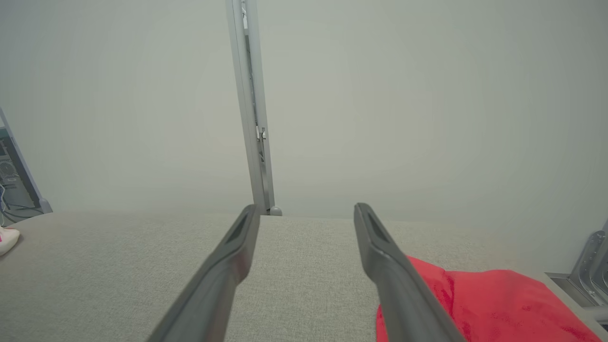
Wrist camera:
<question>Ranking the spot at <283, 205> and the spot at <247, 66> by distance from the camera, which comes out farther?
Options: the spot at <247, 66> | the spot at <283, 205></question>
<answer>the spot at <283, 205></answer>
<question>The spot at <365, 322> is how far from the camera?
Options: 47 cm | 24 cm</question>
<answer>24 cm</answer>
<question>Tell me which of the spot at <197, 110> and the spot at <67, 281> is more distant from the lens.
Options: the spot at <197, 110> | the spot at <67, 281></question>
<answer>the spot at <197, 110></answer>
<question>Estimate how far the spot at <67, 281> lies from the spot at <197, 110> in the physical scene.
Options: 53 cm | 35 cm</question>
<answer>53 cm</answer>
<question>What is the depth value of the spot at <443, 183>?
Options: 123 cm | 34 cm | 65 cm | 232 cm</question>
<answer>65 cm</answer>
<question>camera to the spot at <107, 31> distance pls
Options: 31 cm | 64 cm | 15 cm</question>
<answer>64 cm</answer>
